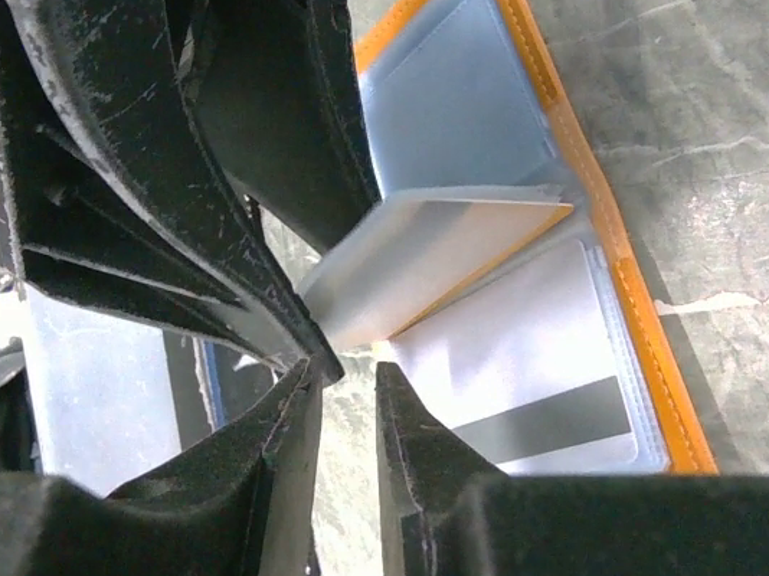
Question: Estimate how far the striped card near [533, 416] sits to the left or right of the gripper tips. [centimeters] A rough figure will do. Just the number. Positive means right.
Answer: 5

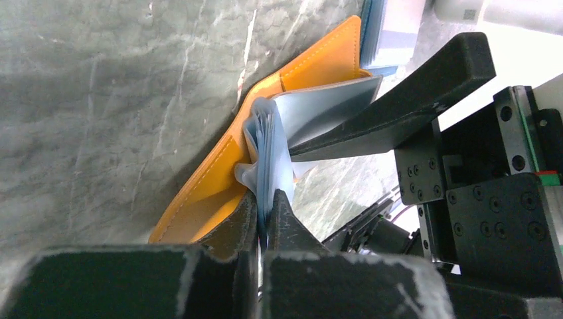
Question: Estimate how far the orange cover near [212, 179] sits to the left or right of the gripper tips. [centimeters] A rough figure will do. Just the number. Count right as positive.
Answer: -3

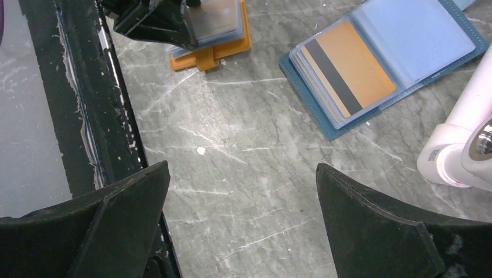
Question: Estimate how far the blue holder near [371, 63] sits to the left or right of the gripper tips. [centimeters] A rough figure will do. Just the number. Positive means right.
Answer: 12

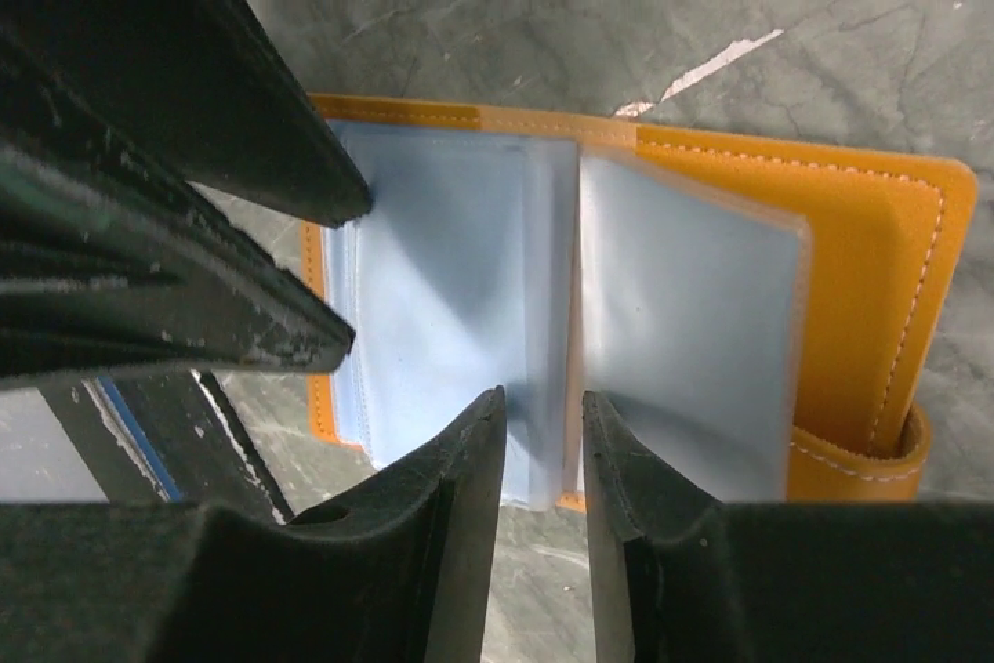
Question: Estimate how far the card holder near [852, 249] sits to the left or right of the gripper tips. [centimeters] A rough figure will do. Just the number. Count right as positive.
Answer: 6

